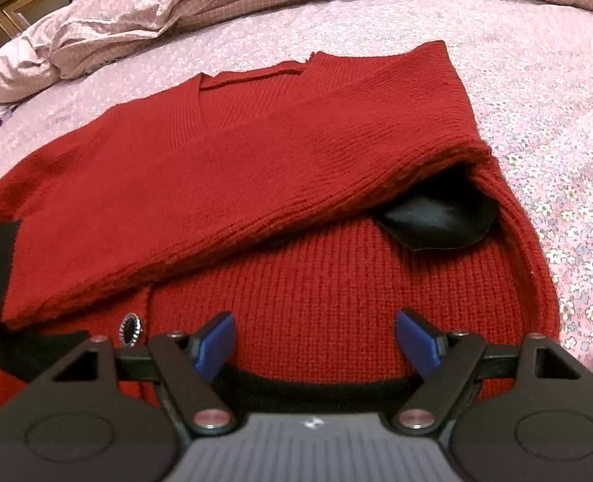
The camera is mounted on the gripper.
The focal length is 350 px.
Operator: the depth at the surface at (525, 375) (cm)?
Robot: 6.3 cm
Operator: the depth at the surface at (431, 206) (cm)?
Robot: 17.7 cm
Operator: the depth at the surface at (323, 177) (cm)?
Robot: 19.5 cm
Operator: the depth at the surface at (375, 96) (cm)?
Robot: 24.6 cm
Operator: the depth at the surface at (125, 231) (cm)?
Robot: 22.3 cm
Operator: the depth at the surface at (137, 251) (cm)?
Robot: 20.1 cm
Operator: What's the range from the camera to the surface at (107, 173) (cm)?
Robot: 28.2 cm
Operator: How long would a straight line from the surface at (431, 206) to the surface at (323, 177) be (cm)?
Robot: 6.3 cm
